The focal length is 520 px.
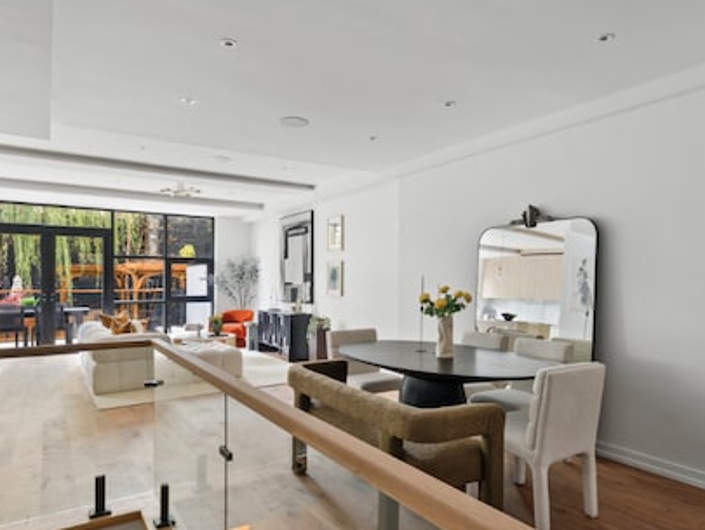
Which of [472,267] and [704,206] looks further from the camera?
[472,267]

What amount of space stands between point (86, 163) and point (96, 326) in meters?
2.19

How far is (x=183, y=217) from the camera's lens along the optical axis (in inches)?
448

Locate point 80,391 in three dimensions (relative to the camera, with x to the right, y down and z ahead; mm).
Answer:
(-2165, 1022, 4278)

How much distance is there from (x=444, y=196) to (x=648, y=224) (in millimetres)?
2231

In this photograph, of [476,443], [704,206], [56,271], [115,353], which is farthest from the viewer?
[56,271]

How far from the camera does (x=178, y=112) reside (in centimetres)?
444

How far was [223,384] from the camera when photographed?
172cm

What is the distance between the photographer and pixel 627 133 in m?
3.70

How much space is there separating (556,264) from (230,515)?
10.3 ft

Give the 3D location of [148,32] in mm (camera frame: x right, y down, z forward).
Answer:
(-1122, -1285, 3054)

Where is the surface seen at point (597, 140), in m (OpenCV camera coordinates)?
(1.86, -0.93, 3.90)

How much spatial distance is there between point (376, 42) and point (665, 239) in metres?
2.29

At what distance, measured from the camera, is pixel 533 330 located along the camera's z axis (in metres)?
4.26

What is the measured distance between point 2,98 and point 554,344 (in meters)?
3.92

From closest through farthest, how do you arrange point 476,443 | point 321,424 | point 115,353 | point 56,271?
point 321,424 → point 476,443 → point 115,353 → point 56,271

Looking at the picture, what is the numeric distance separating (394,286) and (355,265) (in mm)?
1095

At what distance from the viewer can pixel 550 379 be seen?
2460 millimetres

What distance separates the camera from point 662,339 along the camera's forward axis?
11.2 ft

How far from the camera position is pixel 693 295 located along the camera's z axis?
3.26 metres

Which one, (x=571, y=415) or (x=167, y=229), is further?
(x=167, y=229)

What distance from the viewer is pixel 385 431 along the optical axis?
2.07 metres

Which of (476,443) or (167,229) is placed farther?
(167,229)
